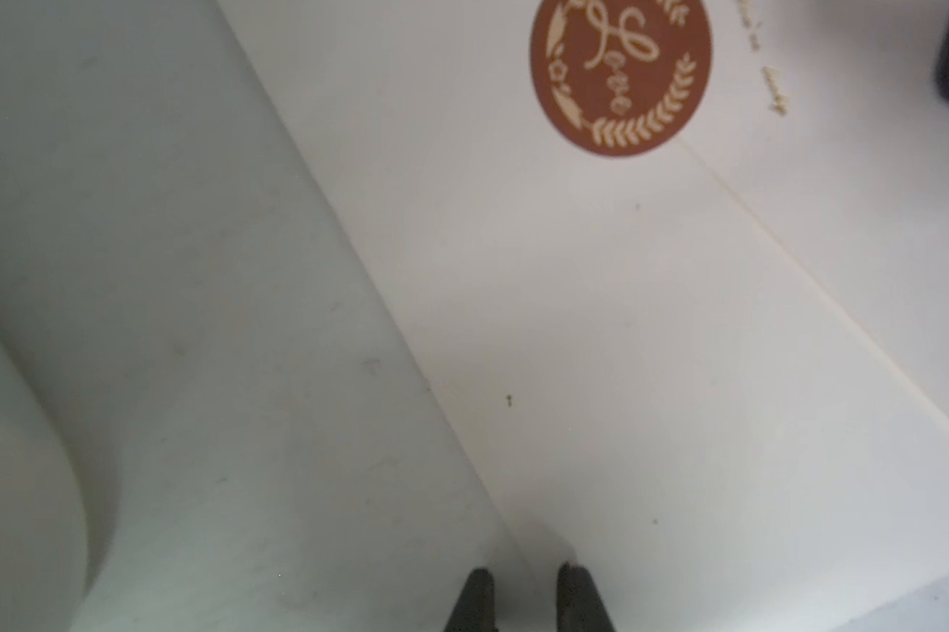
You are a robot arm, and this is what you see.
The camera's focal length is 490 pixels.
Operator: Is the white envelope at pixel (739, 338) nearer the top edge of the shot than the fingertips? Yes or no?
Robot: Yes.
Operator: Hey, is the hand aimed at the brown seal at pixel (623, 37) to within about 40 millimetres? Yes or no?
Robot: no
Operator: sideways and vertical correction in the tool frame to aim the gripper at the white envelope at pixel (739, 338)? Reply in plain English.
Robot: Aligning the claw with the white envelope at pixel (739, 338) in the gripper's frame takes 3.5 centimetres right and 4.7 centimetres up.
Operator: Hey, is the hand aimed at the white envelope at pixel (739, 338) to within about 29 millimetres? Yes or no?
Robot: no
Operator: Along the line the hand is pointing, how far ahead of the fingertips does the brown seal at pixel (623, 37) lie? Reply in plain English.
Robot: Measured along the approach axis, the fingertips are short of the brown seal at pixel (623, 37) by 2.3 centimetres.
